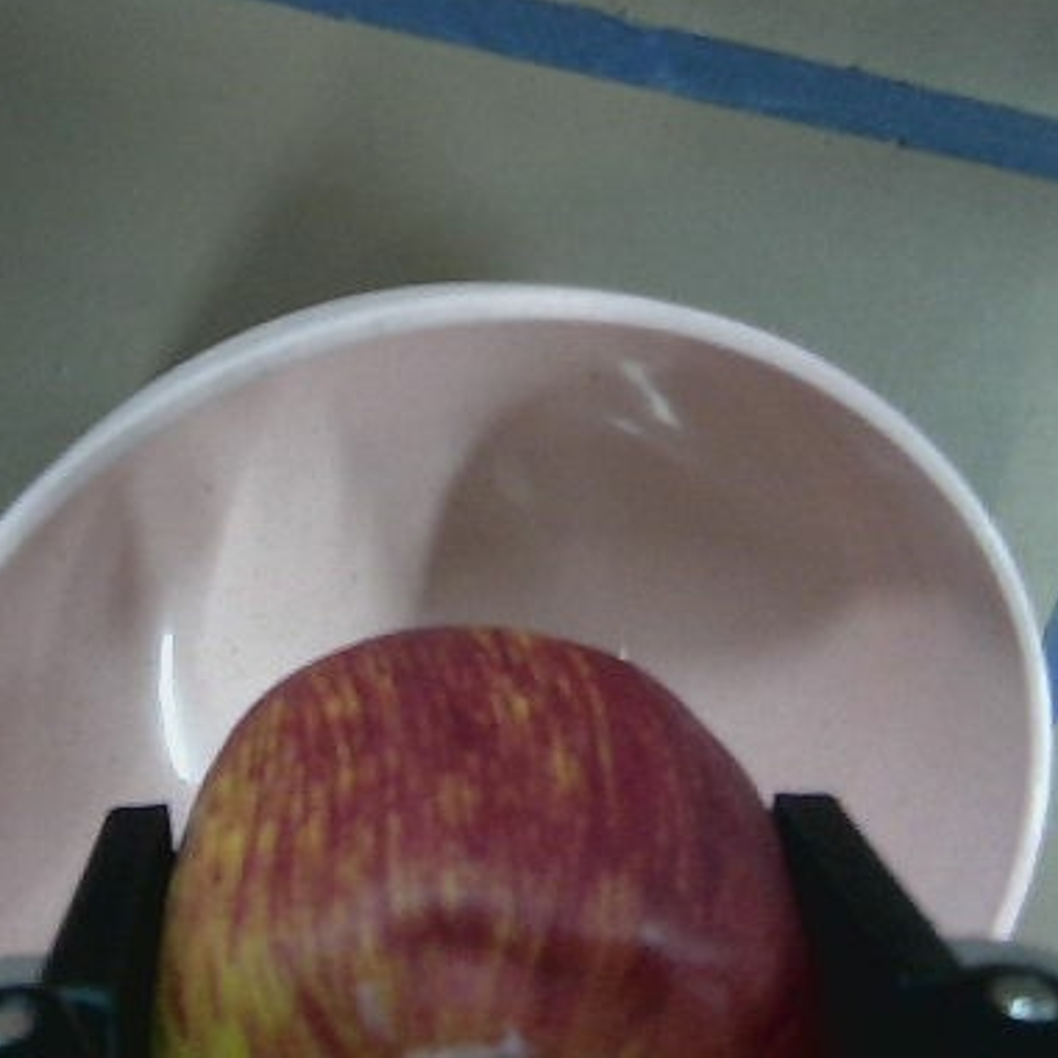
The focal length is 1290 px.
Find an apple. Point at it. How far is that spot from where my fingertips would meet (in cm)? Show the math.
Where the fingertips would meet: at (463, 856), depth ≈ 16.0 cm
Apple: at (471, 842), depth ≈ 11.4 cm
Ahead = object depth − fingertip depth = 11.4 − 16.0 = -4.6 cm
Right of the fingertips ≈ -0.3 cm
Down from the fingertips ≈ -1.8 cm
Distance = √(ahead² + right² + down²) = √((-4.6)² + (-0.3)² + (-1.8)²) = 4.9 cm
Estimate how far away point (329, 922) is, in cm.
11.0
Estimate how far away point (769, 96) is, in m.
0.206
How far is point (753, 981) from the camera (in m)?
0.114
